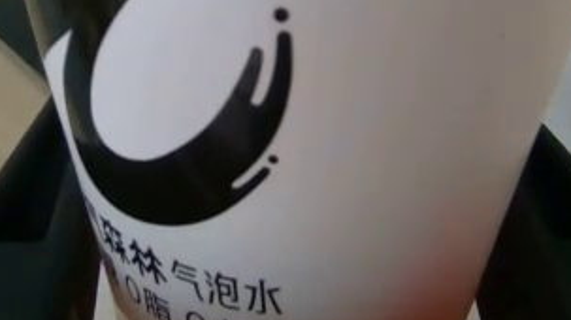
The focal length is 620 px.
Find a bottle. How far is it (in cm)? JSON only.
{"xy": [328, 42], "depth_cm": 5.9}
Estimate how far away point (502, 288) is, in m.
0.088
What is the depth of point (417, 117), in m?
0.063
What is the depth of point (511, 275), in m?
0.085
